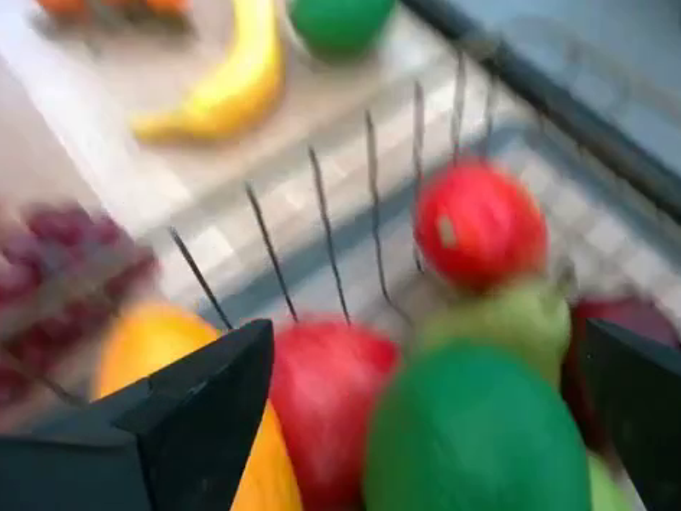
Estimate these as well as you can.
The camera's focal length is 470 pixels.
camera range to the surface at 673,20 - 186 centimetres
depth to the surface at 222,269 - 28 centimetres
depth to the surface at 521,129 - 35 centimetres
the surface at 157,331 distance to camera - 14 centimetres
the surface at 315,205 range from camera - 31 centimetres
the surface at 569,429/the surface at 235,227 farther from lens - The surface at 235,227
